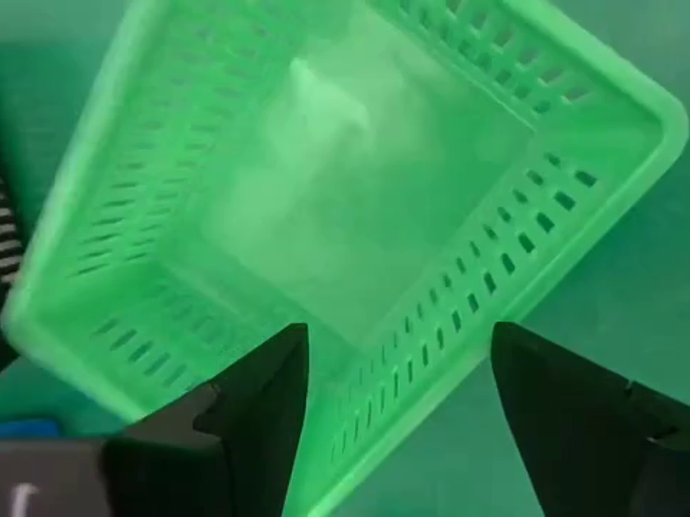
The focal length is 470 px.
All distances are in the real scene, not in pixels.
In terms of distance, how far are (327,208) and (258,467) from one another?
115 millimetres

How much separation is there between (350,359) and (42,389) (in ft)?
0.58

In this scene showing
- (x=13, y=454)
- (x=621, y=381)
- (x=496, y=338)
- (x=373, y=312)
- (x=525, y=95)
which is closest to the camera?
(x=13, y=454)

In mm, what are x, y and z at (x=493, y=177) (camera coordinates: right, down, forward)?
(49, -27, 152)

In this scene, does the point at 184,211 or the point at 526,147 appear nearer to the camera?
the point at 526,147

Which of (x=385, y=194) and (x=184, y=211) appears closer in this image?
(x=385, y=194)

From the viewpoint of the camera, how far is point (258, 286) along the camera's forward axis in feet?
0.62

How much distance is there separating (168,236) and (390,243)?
0.298 feet

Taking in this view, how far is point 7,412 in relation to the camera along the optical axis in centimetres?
25.8

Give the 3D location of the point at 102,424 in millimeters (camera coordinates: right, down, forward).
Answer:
(-125, 86, 241)

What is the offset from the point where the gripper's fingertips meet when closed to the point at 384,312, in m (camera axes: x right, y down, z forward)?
(0.002, 0.001, 0.068)

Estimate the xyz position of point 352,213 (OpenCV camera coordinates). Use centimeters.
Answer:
(0.3, -1.7, 17.1)

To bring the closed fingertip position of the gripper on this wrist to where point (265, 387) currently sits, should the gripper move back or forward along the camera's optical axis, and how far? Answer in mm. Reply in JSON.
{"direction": "back", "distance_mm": 37}

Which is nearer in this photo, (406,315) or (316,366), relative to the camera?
(406,315)

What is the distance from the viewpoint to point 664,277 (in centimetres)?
14.5

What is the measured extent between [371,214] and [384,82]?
0.148 feet

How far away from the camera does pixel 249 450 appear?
6.5 cm

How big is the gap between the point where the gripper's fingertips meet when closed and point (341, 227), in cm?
7.3

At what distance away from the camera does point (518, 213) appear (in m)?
0.13

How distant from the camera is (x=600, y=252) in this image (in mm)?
149

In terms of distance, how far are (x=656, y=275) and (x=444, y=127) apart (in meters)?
0.08

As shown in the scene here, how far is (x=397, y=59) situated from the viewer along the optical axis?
5.95 inches

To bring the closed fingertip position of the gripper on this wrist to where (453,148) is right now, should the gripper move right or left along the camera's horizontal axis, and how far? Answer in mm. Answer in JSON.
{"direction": "right", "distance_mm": 23}

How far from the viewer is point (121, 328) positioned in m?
0.16

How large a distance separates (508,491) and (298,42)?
0.19m

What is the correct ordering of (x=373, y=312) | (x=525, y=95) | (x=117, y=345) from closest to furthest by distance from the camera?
(x=525, y=95)
(x=117, y=345)
(x=373, y=312)

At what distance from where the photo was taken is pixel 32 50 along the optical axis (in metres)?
0.19
